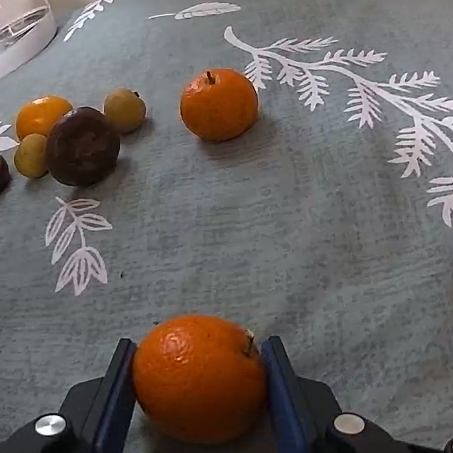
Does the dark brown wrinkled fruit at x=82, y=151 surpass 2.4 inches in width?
no
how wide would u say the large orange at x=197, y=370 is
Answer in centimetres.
Around 3 centimetres, I'd say.
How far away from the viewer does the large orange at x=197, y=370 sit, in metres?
Its depth is about 0.09 metres.
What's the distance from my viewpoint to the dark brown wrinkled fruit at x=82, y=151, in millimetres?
Close to 202 millimetres.
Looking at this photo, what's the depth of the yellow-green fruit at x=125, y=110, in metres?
The camera is 0.23 metres from the yellow-green fruit at x=125, y=110.
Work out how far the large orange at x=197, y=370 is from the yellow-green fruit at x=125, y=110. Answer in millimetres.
Roughly 179 millimetres.
